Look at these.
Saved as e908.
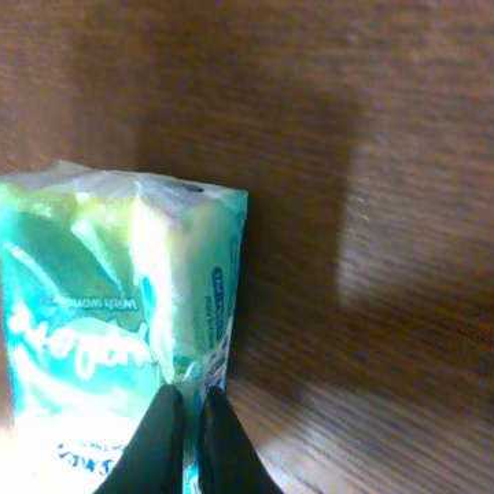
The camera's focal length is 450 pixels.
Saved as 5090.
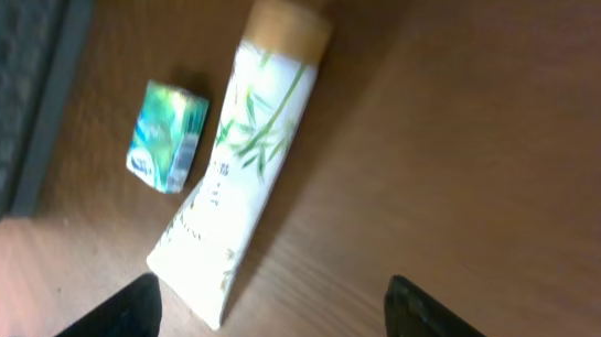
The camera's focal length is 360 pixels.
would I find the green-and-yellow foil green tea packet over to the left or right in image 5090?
Left

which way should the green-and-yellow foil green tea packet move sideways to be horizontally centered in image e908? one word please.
Right

